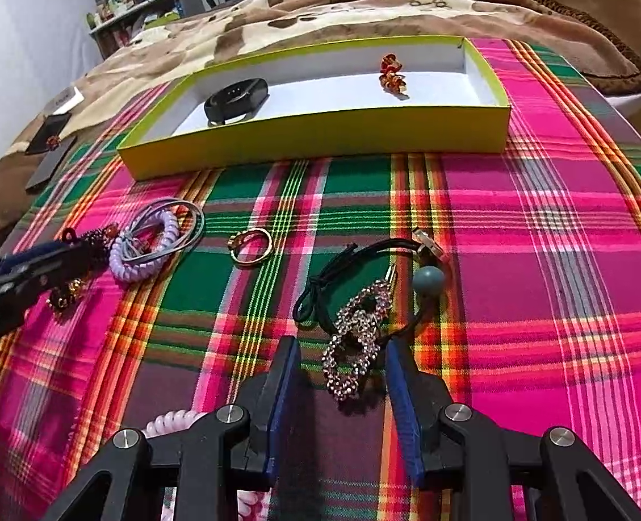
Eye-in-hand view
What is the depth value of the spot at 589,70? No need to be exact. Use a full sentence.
The distance from the camera to the spot at 589,70 is 41 cm.

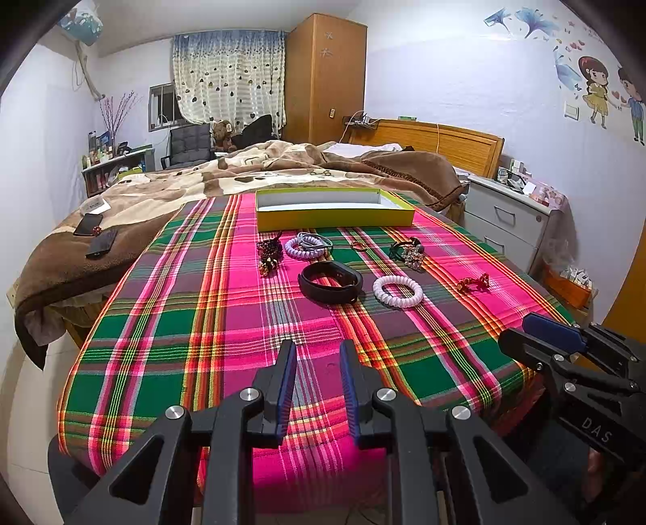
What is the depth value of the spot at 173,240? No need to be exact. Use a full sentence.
The distance from the camera to the spot at 173,240 is 34 cm.

